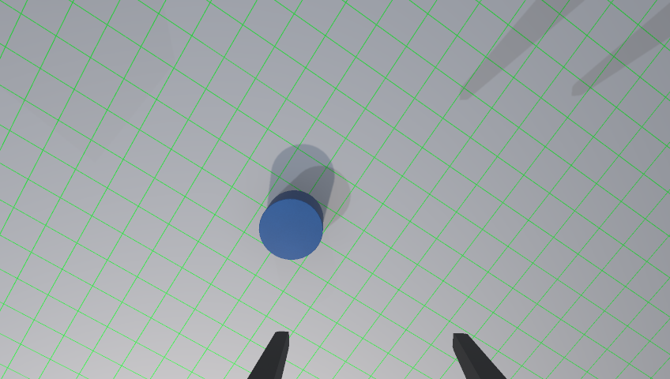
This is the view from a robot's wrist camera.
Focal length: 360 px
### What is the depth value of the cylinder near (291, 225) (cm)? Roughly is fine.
Around 26 cm.

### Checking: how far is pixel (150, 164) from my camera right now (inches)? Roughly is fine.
Around 11 in.

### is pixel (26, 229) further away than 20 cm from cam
Yes.

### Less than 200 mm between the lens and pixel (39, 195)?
No.

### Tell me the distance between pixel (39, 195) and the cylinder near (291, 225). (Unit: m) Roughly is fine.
Around 0.20 m.

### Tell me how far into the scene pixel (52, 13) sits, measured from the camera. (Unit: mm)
Around 254 mm.

